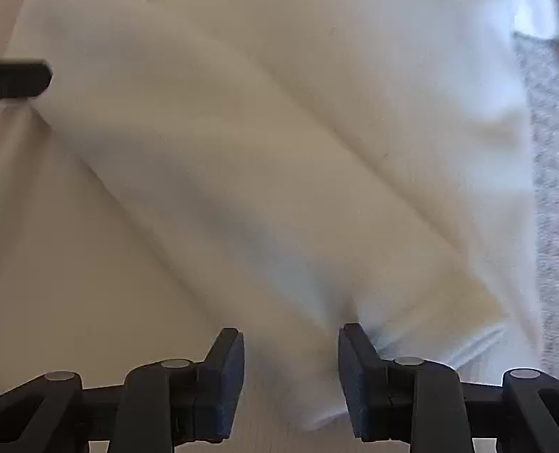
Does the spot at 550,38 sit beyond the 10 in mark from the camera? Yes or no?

No.

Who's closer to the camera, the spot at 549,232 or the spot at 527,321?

spot at 527,321

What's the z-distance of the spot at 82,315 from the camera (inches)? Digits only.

8.2

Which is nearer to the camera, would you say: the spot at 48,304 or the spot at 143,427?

spot at 143,427

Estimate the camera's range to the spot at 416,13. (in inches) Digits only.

8.1

